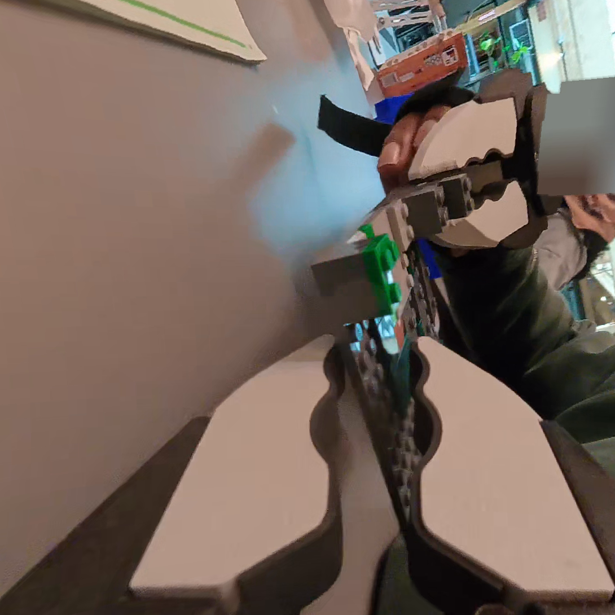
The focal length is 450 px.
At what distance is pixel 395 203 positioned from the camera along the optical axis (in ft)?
0.572

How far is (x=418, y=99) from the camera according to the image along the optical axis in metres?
0.259

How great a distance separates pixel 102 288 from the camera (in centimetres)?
15.4

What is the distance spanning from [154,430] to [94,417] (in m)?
0.020

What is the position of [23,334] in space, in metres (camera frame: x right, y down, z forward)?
(-0.069, 0.009, 0.128)

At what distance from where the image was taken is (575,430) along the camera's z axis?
0.339 m

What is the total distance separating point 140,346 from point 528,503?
128 millimetres

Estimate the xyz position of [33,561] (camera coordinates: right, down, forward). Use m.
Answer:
(-0.062, 0.060, 0.109)

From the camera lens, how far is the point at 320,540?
66 mm

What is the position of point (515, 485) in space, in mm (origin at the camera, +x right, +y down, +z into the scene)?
(36, 31, 70)

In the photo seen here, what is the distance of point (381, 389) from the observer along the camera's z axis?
0.414 feet

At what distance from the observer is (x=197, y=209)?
213 millimetres

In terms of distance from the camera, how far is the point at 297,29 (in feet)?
1.427

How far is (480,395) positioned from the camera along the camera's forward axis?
0.094 meters
